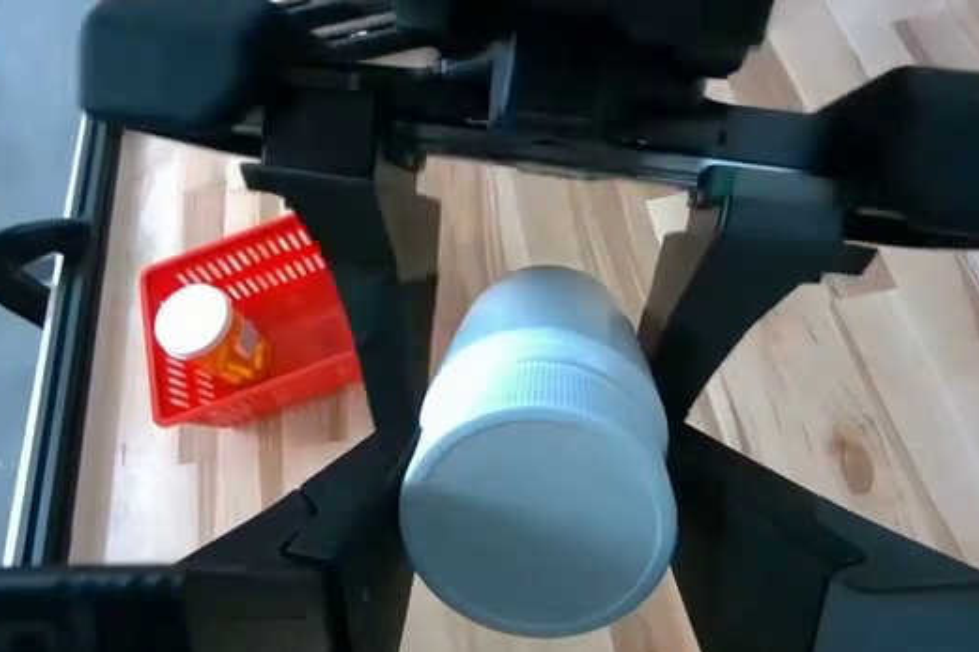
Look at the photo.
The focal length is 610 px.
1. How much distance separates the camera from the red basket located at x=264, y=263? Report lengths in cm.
40.9 cm.
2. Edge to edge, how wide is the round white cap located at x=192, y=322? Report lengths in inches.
My estimate is 1.8 in.
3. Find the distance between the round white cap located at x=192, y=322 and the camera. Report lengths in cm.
35.1 cm or so.
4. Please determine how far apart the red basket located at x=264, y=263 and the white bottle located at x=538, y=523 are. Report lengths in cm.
About 37.6 cm apart.
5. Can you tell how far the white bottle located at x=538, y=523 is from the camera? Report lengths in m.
0.077 m, roughly.
